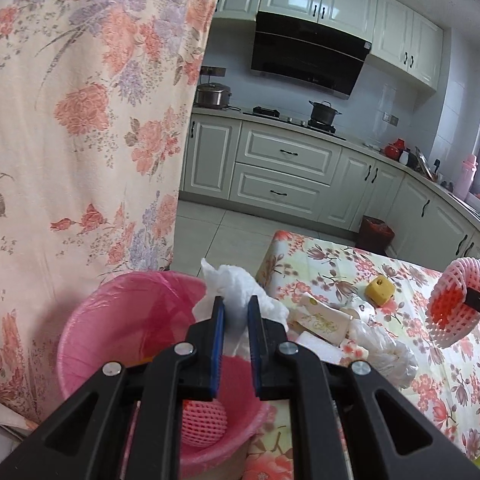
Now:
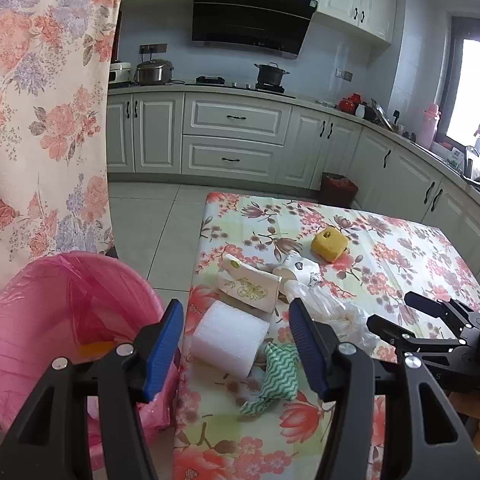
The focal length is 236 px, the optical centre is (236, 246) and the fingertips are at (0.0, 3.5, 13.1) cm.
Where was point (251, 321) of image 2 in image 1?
[330, 350]
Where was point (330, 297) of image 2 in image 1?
[386, 335]
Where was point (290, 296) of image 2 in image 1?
[353, 332]
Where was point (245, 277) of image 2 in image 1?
[320, 313]
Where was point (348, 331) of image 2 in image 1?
[396, 363]
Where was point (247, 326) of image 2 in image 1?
[327, 353]
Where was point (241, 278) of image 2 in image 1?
[316, 313]
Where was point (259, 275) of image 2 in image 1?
[334, 313]
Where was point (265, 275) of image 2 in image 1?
[339, 313]
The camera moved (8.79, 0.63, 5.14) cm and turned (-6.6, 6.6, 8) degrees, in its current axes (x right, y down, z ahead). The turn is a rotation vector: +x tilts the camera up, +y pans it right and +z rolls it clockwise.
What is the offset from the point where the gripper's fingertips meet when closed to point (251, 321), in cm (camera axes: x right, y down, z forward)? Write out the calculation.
Match in image 1: (330, 350)
Lens distortion: too large to triangulate
Depth by eye ~ 23.3 cm
Right of the camera ~ 1.6 cm
Down from the camera ~ 7.6 cm
Offset = (right, down, depth) - fingertips = (1.6, 7.6, 23.3) - (0.0, 3.5, 13.1) = (1.6, 4.1, 10.2) cm
Between the fingers? no
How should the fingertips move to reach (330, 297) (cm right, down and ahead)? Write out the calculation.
Match in image 1: (386, 335)
Lens distortion: too large to triangulate
Depth by eye ~ 26.0 cm
Right of the camera ~ 11.3 cm
Down from the camera ~ 6.1 cm
Offset = (right, down, depth) - fingertips = (11.3, 6.1, 26.0) - (0.0, 3.5, 13.1) = (11.3, 2.6, 12.9) cm
Between the fingers? no
